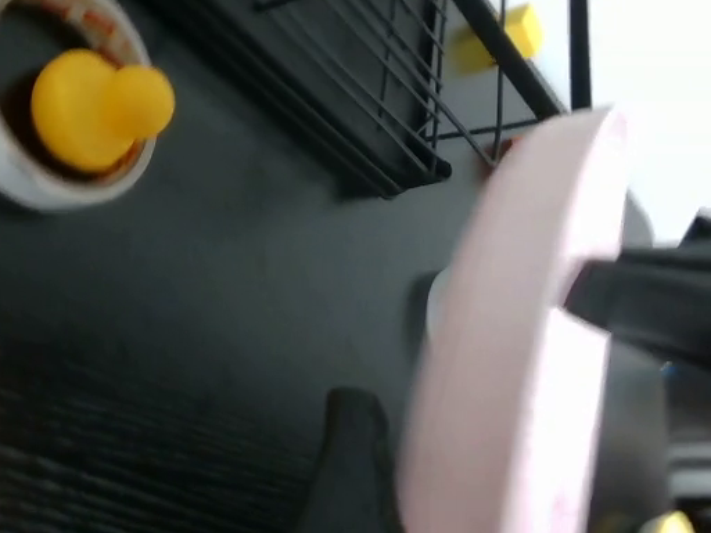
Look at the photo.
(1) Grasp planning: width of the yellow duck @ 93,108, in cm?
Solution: About 5.1cm.
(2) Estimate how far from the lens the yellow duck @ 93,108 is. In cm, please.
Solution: That's 33.2cm.
